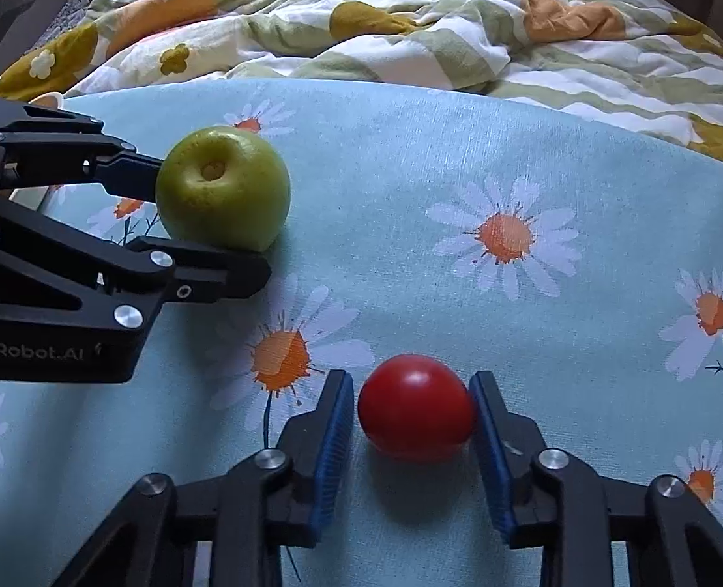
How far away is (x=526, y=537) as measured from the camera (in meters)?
0.07

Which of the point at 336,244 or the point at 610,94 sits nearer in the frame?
the point at 336,244

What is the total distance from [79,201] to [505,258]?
9.76 inches

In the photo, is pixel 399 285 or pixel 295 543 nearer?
pixel 295 543

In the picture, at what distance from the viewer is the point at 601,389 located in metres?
0.12

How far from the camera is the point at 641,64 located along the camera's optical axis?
0.46 meters

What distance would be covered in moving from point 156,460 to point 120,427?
24mm

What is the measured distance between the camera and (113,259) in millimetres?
88

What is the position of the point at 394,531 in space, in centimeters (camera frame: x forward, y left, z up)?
(11.0, -0.8, -7.5)

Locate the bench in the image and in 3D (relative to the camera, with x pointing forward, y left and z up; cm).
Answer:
(537, 344), at (12.9, -6.1, -1.8)

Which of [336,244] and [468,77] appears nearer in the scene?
[336,244]

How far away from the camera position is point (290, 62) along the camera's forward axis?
1.796 ft

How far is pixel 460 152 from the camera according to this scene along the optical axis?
173 millimetres

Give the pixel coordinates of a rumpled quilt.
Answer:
(407,6)

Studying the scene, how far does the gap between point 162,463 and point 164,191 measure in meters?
0.10

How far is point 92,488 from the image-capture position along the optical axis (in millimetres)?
126

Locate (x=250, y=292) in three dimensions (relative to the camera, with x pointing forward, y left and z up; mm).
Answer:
(144, 41, 0)

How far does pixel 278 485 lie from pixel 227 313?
0.09 m

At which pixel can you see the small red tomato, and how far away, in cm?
(415, 408), 10.3 cm

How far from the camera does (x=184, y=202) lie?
12.3 centimetres
